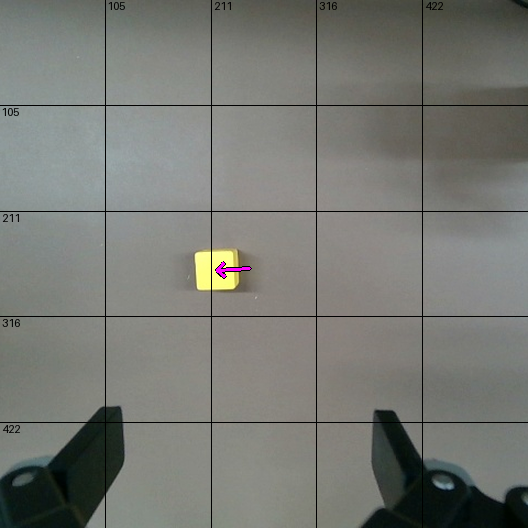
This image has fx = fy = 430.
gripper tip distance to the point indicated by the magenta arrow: 39.0cm
